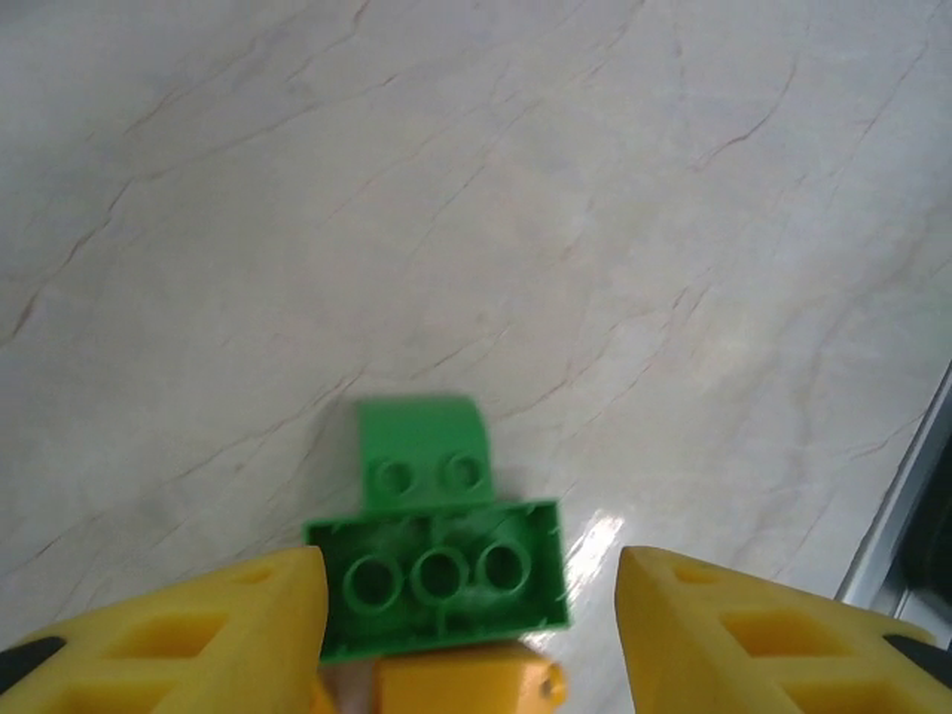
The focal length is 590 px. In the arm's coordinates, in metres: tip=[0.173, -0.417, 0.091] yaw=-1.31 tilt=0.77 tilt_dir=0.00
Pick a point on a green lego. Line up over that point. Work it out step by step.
Green lego: at (418, 580)
Where the gripper would land: (419, 563)
Error right in the picture ≈ -0.001 m
Error up in the picture ≈ -0.003 m
Picture right, in the arm's axes = (cos(yaw), sin(yaw)) = (cos(-1.31), sin(-1.31)) = (0.258, -0.966)
Picture up, in the arm's axes = (-sin(yaw), cos(yaw)) = (0.966, 0.258)
Move = error right * picture right + error up * picture up = -0.001 * (0.258, -0.966) + (-0.003) * (0.966, 0.258) = (-0.003, 0.000) m
New position = tip + move = (0.173, -0.417) + (-0.003, 0.000) = (0.170, -0.417) m
Length of the move = sqrt((-0.003)^2 + 0.000^2) = 0.003 m
Already lined up (within 0.02 m)? 0.003 < 0.02, so yes
